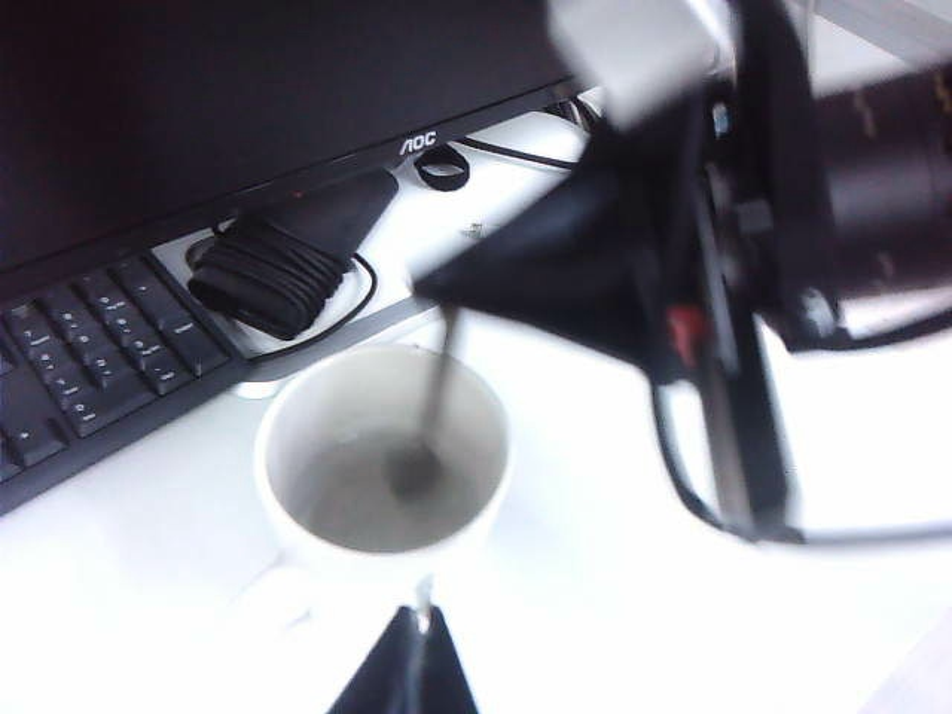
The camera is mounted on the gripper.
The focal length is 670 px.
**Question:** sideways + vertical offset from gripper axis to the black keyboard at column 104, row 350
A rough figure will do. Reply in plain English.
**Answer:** To center the black keyboard at column 104, row 350 on the tool axis, the gripper moves 19 centimeters to the left and 8 centimeters down.

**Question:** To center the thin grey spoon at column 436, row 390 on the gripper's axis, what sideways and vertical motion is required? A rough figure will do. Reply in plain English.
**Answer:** The in-plane displacement from the gripper axis to the thin grey spoon at column 436, row 390 amounts to 1 centimeter to the left and 5 centimeters down.

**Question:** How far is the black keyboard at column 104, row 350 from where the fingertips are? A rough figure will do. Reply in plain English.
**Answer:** About 31 centimeters from the black keyboard at column 104, row 350.

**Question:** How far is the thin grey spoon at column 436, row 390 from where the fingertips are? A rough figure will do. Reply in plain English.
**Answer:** About 16 centimeters from the thin grey spoon at column 436, row 390.

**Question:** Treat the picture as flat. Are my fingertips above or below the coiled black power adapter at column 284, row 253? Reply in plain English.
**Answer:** In the picture, the fingertips are below the coiled black power adapter at column 284, row 253.

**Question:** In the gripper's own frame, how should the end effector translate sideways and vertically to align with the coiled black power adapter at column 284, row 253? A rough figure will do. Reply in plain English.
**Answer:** In gripper coordinates, pointing the fingers straight at the coiled black power adapter at column 284, row 253 calls for a shift of 11 centimeters to the left and 6 centimeters down.

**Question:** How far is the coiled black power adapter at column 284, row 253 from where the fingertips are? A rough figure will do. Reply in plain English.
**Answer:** About 33 centimeters from the coiled black power adapter at column 284, row 253.

